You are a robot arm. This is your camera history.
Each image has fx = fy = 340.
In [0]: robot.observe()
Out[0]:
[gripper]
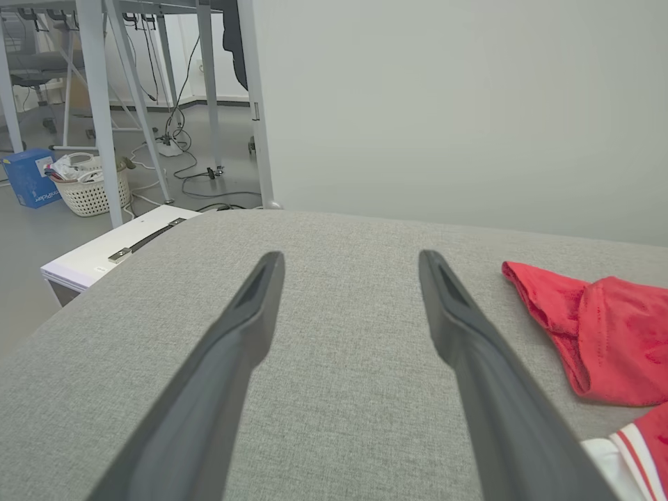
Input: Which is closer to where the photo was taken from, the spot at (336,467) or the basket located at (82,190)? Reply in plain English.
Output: The closer one is the spot at (336,467).
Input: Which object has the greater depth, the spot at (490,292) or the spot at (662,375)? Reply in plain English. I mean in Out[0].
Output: The farther one is the spot at (490,292).
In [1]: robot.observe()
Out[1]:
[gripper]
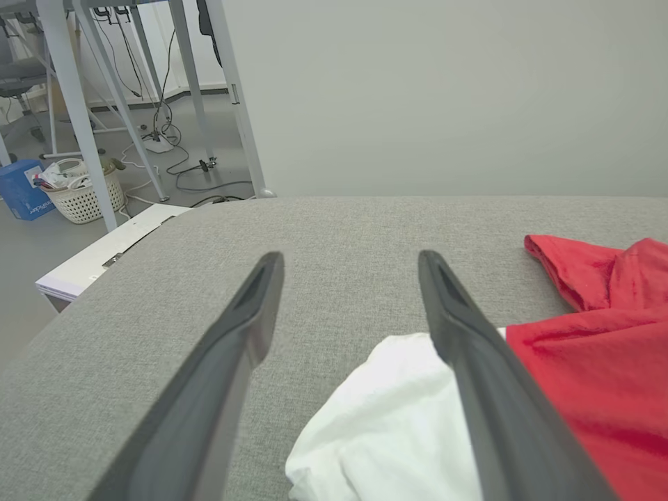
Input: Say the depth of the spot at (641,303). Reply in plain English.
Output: The depth is 20.2 cm.
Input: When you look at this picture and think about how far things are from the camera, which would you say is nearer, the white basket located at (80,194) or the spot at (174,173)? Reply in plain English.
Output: The white basket located at (80,194).
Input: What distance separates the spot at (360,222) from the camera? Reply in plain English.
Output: Roughly 35.9 cm from the viewpoint.
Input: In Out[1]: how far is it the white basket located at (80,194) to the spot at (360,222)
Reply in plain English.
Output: roughly 122.9 cm
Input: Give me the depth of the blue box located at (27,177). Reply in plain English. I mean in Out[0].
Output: Around 125.5 cm.
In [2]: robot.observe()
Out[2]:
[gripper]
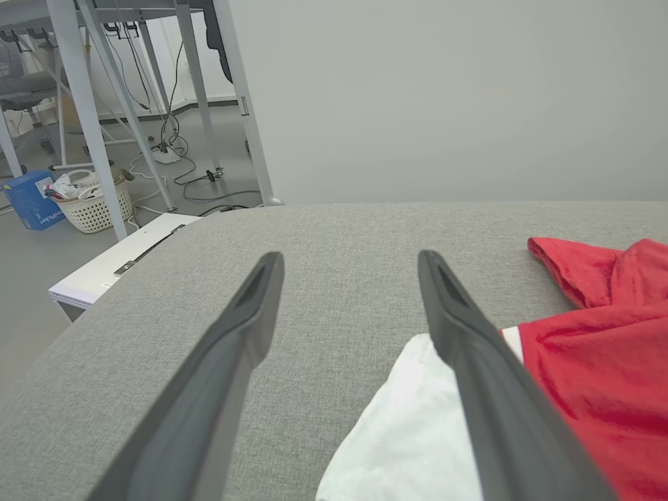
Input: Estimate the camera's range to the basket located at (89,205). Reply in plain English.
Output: Maybe 119.4 cm.
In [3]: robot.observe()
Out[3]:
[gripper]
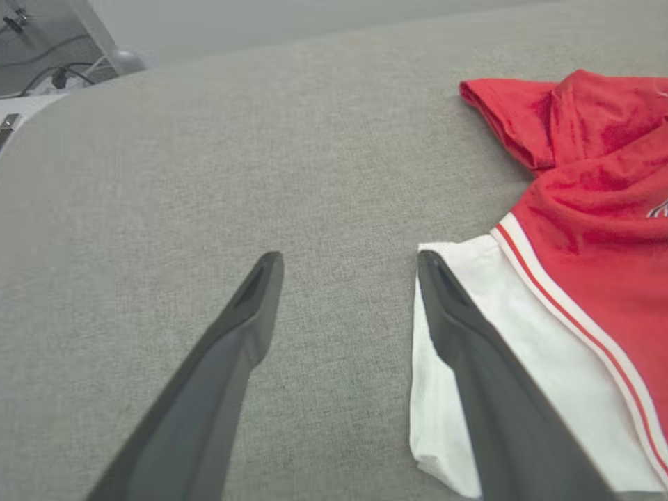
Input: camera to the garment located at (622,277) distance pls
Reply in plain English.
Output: The garment located at (622,277) sits about 18.7 cm away.
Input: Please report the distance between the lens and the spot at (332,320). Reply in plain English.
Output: Its depth is about 20.1 cm.
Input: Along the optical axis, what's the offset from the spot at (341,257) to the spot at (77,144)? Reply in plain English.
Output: About 7.3 cm further away.
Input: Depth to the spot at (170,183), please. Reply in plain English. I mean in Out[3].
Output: It's about 25.3 cm away.
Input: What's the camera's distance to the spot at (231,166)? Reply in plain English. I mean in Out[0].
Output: The camera is 171.2 cm from the spot at (231,166).
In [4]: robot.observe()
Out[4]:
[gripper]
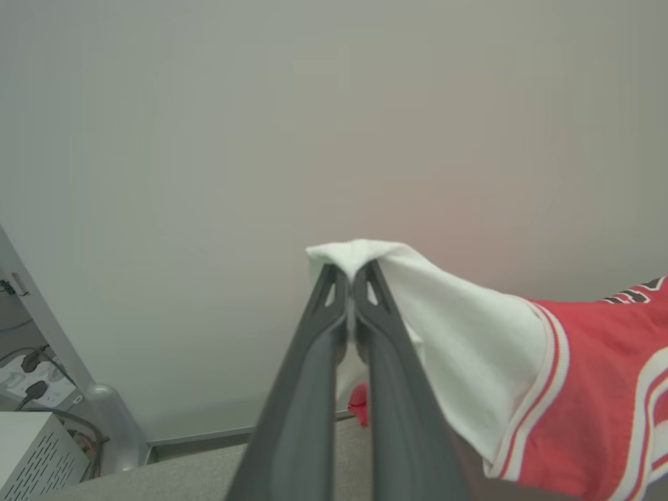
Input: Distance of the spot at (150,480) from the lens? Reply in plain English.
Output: I'd estimate 31.8 cm.
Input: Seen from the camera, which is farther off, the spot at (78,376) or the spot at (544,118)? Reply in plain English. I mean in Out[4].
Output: The spot at (78,376) is the farther one.
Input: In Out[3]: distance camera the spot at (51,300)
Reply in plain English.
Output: It's roughly 22.5 cm from the lens.
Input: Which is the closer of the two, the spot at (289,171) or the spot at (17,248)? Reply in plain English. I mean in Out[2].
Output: The spot at (289,171), it seems.
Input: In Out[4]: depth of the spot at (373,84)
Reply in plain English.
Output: The spot at (373,84) sits about 33.2 cm away.
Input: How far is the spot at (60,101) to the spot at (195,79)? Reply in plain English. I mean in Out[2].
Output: I get 115.4 cm.
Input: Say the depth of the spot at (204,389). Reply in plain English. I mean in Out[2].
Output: About 6.4 cm.
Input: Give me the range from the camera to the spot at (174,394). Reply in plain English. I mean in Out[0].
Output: 6.3 cm from the camera.
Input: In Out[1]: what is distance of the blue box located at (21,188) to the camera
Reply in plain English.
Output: Approximately 123.5 cm.
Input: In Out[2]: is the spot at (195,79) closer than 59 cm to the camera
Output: No.
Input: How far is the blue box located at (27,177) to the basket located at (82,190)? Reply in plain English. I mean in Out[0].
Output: Around 28.2 cm.
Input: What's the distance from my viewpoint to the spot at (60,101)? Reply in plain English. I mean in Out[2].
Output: About 187.7 cm from the camera.
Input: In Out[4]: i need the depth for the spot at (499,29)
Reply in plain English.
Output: 31.8 cm, roughly.
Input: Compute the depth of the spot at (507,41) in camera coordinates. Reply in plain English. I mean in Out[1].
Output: About 46.5 cm from the camera.
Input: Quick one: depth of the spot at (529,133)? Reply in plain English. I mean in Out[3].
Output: Somewhere near 21.9 cm.
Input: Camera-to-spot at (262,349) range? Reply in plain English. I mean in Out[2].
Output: Around 8.4 cm.
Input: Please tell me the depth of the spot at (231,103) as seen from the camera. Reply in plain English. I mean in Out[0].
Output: Approximately 282.6 cm.
